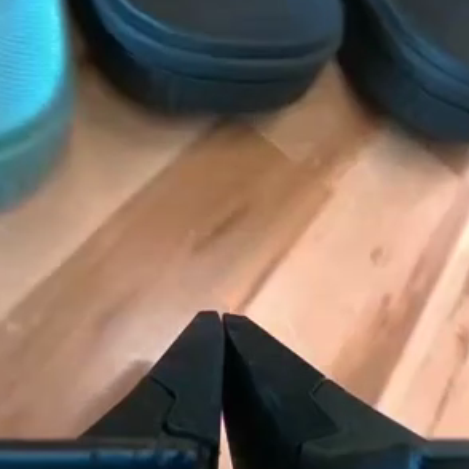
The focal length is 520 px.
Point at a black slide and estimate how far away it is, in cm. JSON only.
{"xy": [212, 29], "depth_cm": 13.0}
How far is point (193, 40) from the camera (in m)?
0.126
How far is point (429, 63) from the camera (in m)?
0.160
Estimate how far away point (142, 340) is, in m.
0.122
